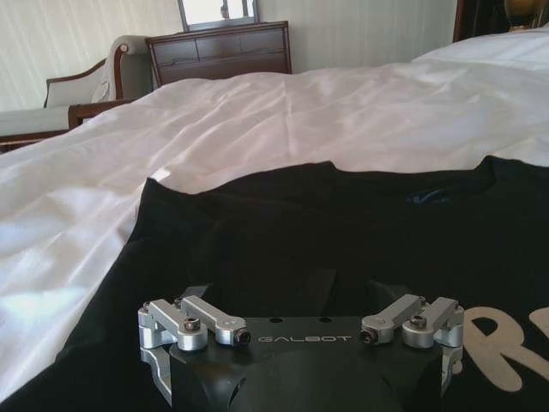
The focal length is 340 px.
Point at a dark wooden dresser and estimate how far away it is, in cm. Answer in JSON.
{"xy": [227, 51], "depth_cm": 264.9}
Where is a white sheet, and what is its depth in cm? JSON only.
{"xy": [450, 107], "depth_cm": 54.7}
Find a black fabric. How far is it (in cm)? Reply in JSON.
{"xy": [292, 240], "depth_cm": 24.3}
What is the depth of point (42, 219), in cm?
33.6
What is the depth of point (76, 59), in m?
3.03
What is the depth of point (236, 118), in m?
0.63
